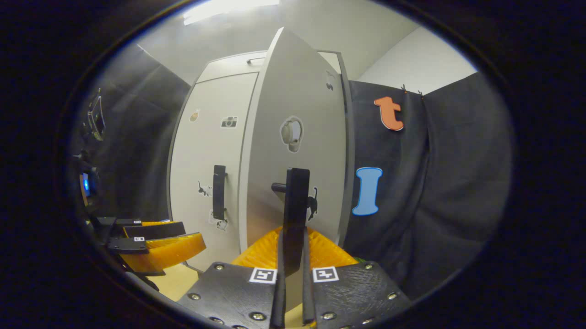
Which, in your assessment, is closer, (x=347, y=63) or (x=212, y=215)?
(x=212, y=215)

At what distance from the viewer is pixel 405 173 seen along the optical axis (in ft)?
2.37

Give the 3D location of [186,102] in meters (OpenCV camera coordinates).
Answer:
(-0.376, -0.260, 0.362)

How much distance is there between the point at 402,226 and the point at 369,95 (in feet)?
3.41

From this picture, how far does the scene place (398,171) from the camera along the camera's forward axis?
736mm

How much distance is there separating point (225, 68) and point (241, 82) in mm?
141

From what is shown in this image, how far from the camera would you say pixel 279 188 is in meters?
0.14

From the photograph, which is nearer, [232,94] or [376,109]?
[232,94]

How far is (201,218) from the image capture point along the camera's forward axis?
36.7 cm

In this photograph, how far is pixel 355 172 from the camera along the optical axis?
0.80 m

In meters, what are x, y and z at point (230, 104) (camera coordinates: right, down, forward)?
(-0.187, -0.213, 0.367)

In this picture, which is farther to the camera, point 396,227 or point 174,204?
point 396,227

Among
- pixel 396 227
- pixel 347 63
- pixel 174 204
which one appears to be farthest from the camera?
pixel 347 63

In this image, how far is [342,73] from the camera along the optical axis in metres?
0.35

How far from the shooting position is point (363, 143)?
79.2 centimetres

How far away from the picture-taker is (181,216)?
36.4 cm

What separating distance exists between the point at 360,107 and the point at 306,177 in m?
0.91

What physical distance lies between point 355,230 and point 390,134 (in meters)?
0.72

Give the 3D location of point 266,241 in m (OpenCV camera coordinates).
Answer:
(-0.023, 0.071, 0.108)

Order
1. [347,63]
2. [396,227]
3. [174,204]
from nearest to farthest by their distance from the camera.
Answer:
[174,204] → [396,227] → [347,63]

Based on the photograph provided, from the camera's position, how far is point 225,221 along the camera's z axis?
1.190ft

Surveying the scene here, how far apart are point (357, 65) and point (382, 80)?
0.60 metres

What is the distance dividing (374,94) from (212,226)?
119.4 cm
